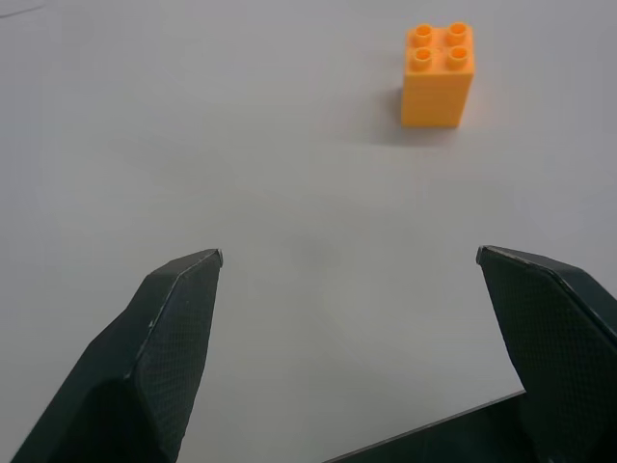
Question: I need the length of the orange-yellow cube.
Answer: About 4.6 centimetres, I think.

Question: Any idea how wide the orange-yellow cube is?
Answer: About 3.1 centimetres, judging by the image.

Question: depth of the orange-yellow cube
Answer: Maybe 17.1 centimetres.

